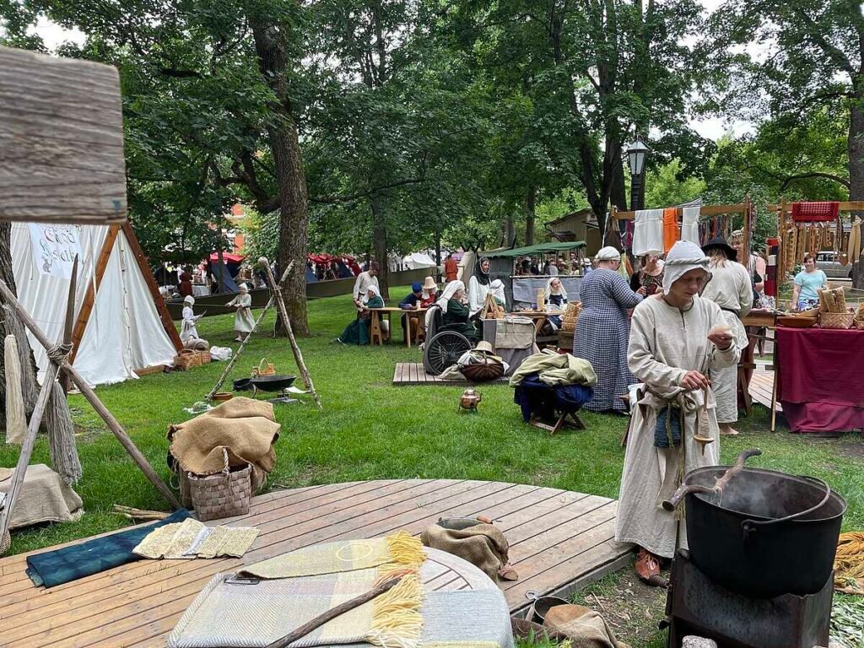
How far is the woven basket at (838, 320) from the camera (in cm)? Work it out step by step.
Opposite edges: (819, 320), (853, 320)
Actual size ≈ 34.9 cm
Size in pixels = 853 − 819 = 34 px
Focal length ≈ 610 px
Depth = focal length × actual size / size in pixels = 610 × 34.9 / 34 = 626.1 cm
